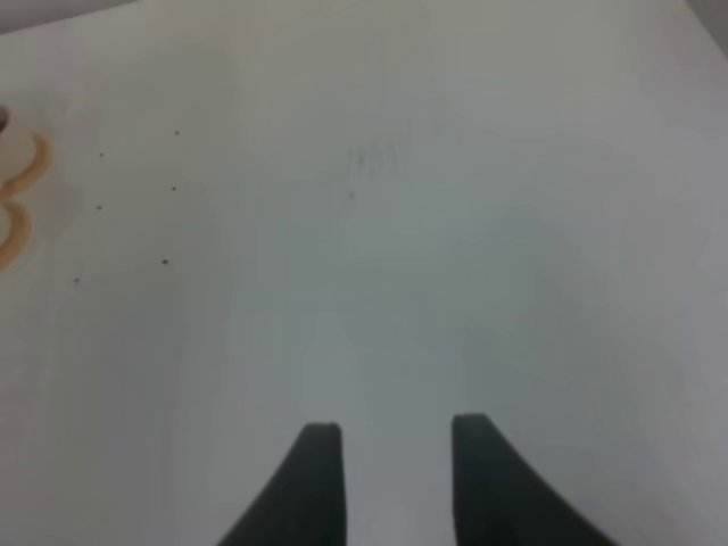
How far does the spot at (355,357) sit from the spot at (188,27)?
(a) 32.9 centimetres
(b) 49.9 centimetres
=> a
Which one is closer up, the spot at (188,27) or the spot at (529,250)?
(a) the spot at (188,27)
(b) the spot at (529,250)
=> b
Tell me how far into the scene the spot at (327,448) sits, measured from the camera.
(a) 6.4 centimetres
(b) 10.5 centimetres
=> b
When you look at this photo, can you tell me which of the two, the spot at (355,357) or the spot at (316,162), is positioned farther away from the camera that took it?
(a) the spot at (316,162)
(b) the spot at (355,357)
=> a
How much farther away does the spot at (548,72) sit than the spot at (669,176)?
(a) 2.1 centimetres
(b) 3.7 centimetres
(c) 6.4 centimetres
(d) 11.2 centimetres
=> c
Could you work out the distance between the spot at (548,72) and the spot at (529,250)?
(a) 7.3 centimetres
(b) 14.3 centimetres
=> b
distance the spot at (316,162) and the spot at (327,448)
(a) 52.9 centimetres
(b) 32.5 centimetres
=> b
